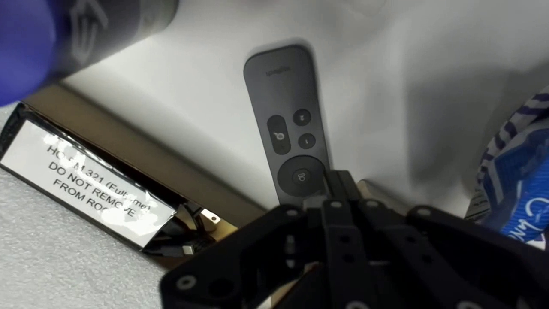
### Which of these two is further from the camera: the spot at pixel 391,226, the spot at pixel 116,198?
spot at pixel 116,198

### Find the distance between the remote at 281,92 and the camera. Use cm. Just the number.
21.8

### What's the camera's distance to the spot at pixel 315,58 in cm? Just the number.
21.2

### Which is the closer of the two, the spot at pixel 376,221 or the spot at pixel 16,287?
spot at pixel 376,221

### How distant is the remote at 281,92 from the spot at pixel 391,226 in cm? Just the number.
13.5

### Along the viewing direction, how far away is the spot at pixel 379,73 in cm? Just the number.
22.0

